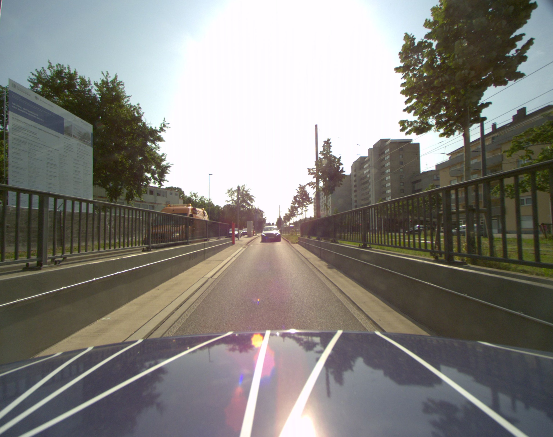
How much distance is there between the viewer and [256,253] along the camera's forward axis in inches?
474

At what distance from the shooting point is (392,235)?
4086mm

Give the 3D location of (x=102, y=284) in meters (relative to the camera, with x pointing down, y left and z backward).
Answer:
(1.10, 2.89, -3.38)

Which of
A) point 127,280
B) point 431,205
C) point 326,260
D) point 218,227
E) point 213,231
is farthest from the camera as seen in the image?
point 218,227

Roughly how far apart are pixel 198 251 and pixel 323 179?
10106mm

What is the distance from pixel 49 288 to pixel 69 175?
16103mm

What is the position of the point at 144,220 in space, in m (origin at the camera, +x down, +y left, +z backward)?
(0.05, 3.19, -5.00)

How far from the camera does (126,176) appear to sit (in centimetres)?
2622

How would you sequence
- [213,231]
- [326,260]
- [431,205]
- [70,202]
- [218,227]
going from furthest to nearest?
1. [70,202]
2. [218,227]
3. [213,231]
4. [326,260]
5. [431,205]

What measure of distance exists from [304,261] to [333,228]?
2095 millimetres

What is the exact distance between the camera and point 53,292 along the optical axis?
2585 millimetres

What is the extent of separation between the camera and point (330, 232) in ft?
26.9

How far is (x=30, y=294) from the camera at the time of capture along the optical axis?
91.9 inches

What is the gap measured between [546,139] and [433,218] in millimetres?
37841

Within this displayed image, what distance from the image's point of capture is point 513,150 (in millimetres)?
28600

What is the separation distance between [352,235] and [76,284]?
5895mm

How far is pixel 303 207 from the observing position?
2452 cm

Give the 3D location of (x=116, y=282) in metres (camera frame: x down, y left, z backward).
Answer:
(1.17, 2.90, -3.72)

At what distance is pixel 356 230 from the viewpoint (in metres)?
5.68

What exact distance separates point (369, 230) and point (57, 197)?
1782 cm

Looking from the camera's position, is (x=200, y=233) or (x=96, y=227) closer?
(x=96, y=227)

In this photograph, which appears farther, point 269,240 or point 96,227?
point 269,240

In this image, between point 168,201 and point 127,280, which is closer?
point 127,280
